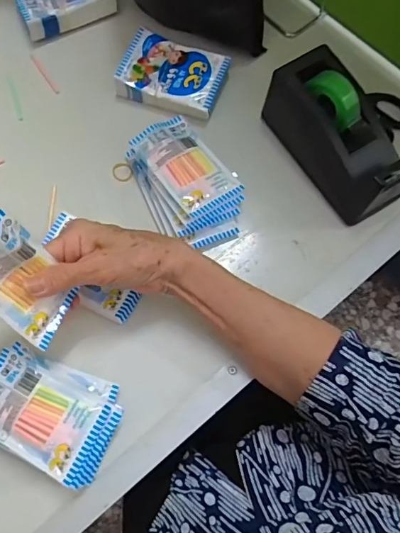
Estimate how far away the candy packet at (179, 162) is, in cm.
42.1
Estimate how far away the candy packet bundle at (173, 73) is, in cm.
46.6
